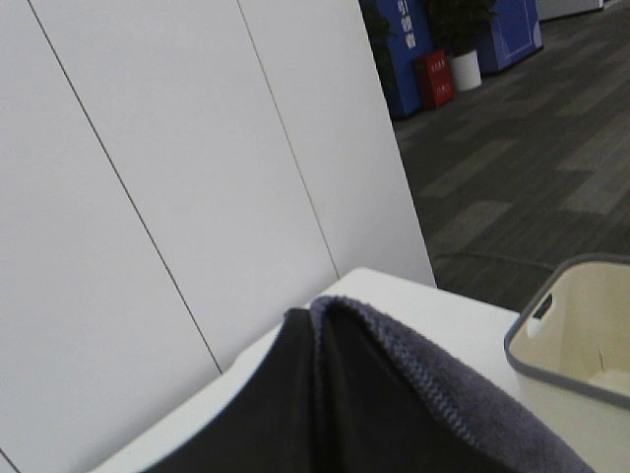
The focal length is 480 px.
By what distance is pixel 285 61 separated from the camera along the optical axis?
115.0 cm

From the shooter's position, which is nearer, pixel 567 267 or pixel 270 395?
pixel 270 395

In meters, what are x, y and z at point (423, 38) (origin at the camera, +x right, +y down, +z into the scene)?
(1.218, -1.937, 5.380)

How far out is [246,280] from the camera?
3.763ft

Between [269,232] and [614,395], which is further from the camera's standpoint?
[269,232]

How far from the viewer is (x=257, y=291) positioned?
117.1 centimetres

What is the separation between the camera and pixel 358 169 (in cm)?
133.8

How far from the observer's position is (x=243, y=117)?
3.589ft

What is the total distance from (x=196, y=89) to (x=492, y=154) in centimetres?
308.4

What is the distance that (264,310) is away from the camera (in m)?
1.191

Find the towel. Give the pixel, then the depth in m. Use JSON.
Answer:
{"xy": [394, 415], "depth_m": 0.073}

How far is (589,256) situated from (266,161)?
0.695 metres

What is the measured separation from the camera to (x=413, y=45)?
5301mm

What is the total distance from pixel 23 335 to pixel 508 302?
184.2 cm

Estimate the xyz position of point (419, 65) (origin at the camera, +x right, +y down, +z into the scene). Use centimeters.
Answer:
(114.9, -160.9, 525.7)

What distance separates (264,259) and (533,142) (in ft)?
9.950

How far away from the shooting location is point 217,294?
1102 millimetres

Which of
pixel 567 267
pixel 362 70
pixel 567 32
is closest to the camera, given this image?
pixel 567 267
